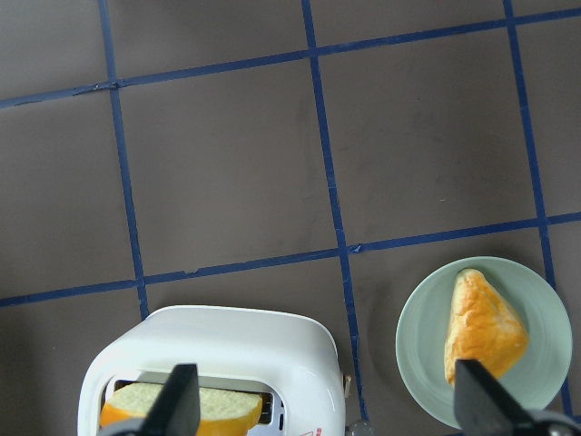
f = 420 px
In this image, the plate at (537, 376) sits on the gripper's right.
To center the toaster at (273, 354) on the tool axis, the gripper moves 2.9 cm to the left and 7.4 cm down.
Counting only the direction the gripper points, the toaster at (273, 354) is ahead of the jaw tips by 18.8 cm.
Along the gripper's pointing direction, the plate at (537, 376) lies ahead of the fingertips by 31.7 cm.
